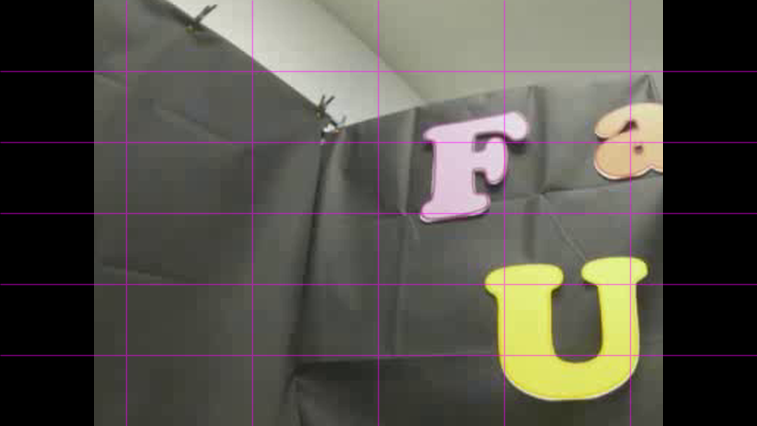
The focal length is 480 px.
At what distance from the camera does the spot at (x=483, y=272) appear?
1.10 metres
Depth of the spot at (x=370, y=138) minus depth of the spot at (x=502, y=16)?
-1.09 metres
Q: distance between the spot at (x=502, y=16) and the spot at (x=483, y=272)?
2.23 metres
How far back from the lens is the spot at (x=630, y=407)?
0.75 metres
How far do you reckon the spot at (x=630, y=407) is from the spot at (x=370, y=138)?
1.19 metres
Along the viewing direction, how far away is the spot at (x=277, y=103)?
1.55 metres
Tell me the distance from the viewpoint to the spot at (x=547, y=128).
1.23 metres
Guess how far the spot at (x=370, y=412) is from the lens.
1.06 metres
